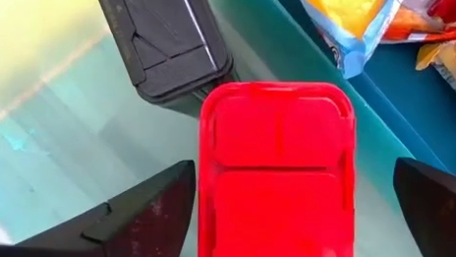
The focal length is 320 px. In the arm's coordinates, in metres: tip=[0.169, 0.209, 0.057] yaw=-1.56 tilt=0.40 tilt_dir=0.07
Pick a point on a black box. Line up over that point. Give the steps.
Black box: pixel (156, 27)
Where the gripper would land: (303, 177)
Gap right in the picture ≈ -0.046 m
Gap up in the picture ≈ 0.049 m
Picture right, in the arm's axes = (cos(yaw), sin(yaw)) = (cos(-1.56), sin(-1.56)) = (0.011, -1.000)
Picture up, in the arm's axes = (-sin(yaw), cos(yaw)) = (1.000, 0.011)
Move = gap right * picture right + gap up * picture up = -0.046 * (0.011, -1.000) + 0.049 * (1.000, 0.011) = (0.048, 0.047) m
New position = tip + move = (0.169, 0.209) + (0.048, 0.047) = (0.217, 0.256) m
Length of the move = sqrt(0.048^2 + 0.047^2) = 0.067 m
Lined up before moving (within 0.02 m)? 0.067 >= 0.02, so no
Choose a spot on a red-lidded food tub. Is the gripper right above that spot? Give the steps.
Red-lidded food tub: pixel (276, 188)
Where the gripper would land: (303, 177)
Gap right in the picture ≈ -0.009 m
Gap up in the picture ≈ -0.002 m
Picture right, in the arm's axes = (cos(yaw), sin(yaw)) = (cos(-1.56), sin(-1.56)) = (0.011, -1.000)
Picture up, in the arm's axes = (-sin(yaw), cos(yaw)) = (1.000, 0.011)
Move = gap right * picture right + gap up * picture up = -0.009 * (0.011, -1.000) + (-0.002) * (1.000, 0.011) = (-0.002, 0.009) m
New position = tip + move = (0.169, 0.209) + (-0.002, 0.009) = (0.167, 0.218) m
Length of the move = sqrt((-0.002)^2 + 0.009^2) = 0.009 m
Lined up (within 0.02 m)? 0.009 < 0.02, so yes
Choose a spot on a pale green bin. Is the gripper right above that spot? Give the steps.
Pale green bin: pixel (48, 144)
Where the gripper would land: (303, 177)
Gap right in the picture ≈ -0.140 m
Gap up in the picture ≈ 0.009 m
Picture right, in the arm's axes = (cos(yaw), sin(yaw)) = (cos(-1.56), sin(-1.56)) = (0.011, -1.000)
Picture up, in the arm's axes = (-sin(yaw), cos(yaw)) = (1.000, 0.011)
Move = gap right * picture right + gap up * picture up = -0.140 * (0.011, -1.000) + 0.009 * (1.000, 0.011) = (0.007, 0.140) m
New position = tip + move = (0.169, 0.209) + (0.007, 0.140) = (0.176, 0.349) m
Length of the move = sqrt(0.007^2 + 0.140^2) = 0.140 m
Lined up (within 0.02 m)? 0.140 >= 0.02, so no
